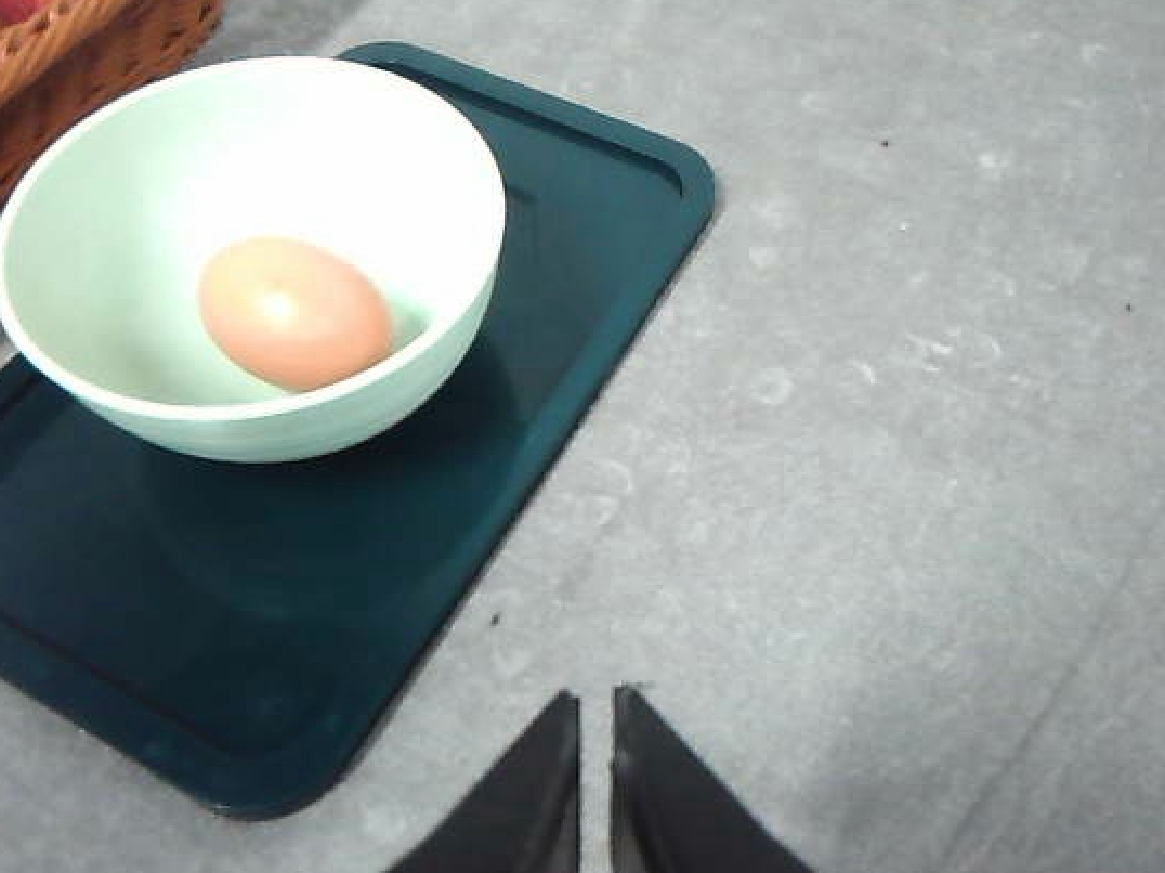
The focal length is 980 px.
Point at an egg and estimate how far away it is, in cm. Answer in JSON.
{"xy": [289, 310], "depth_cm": 26.6}
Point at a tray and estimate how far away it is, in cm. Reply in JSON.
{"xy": [221, 618], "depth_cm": 26.7}
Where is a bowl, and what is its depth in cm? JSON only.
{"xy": [338, 154], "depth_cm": 30.0}
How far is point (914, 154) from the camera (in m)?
0.372
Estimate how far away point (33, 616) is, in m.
0.266
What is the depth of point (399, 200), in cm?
30.0
